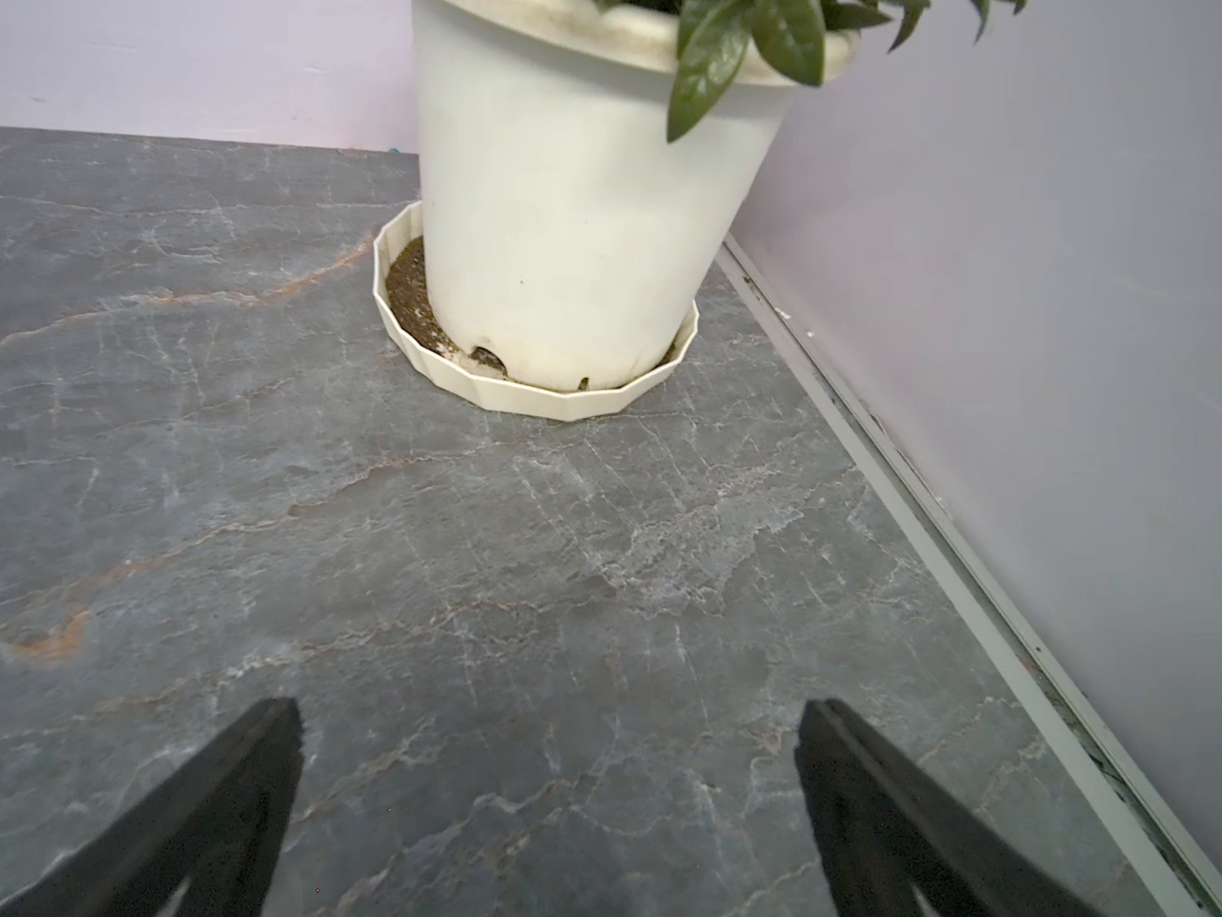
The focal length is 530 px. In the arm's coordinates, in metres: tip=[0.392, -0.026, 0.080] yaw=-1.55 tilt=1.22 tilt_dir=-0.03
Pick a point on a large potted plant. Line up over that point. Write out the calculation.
Large potted plant: pixel (571, 218)
Spot straight below the gripper: (510, 811)
Error right in the picture ≈ 0.003 m
Error up in the picture ≈ 0.128 m
Picture right, in the arm's axes = (cos(yaw), sin(yaw)) = (cos(-1.55), sin(-1.55)) = (0.021, -1.000)
Picture up, in the arm's axes = (-sin(yaw), cos(yaw)) = (1.000, 0.021)
Move = error right × picture right + error up × picture up = 0.003 × (0.021, -1.000) + 0.128 × (1.000, 0.021) = (0.128, 0.000) m
New position = tip + move = (0.392, -0.026) + (0.128, 0.000) = (0.520, -0.026) m
Length of the move = √(0.128² + 0.000²) = 0.128 m
Lined up to begin with (within 0.02 m)? 0.128 ≥ 0.02, so no
